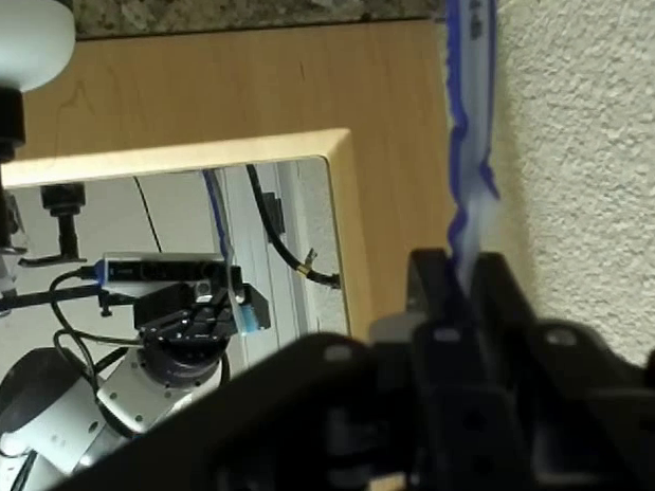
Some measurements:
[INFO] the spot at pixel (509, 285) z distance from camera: 15 centimeters.
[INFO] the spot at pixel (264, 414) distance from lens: 10 centimeters.
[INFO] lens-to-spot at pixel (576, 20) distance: 36 centimeters.
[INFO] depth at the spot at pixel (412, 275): 16 centimeters.
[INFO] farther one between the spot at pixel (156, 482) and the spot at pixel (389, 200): The spot at pixel (389, 200).
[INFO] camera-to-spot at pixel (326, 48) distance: 41 centimeters.
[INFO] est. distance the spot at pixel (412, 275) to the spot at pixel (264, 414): 7 centimeters.
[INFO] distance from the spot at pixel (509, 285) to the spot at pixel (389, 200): 26 centimeters.
